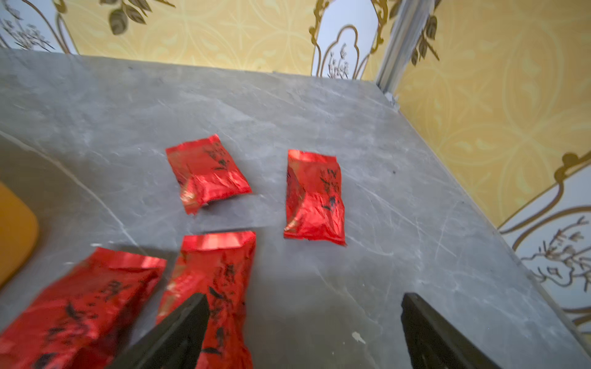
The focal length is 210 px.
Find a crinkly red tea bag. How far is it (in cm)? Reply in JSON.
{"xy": [315, 208], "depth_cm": 17.9}
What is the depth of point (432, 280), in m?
0.185
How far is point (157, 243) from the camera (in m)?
0.163
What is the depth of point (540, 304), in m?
0.188
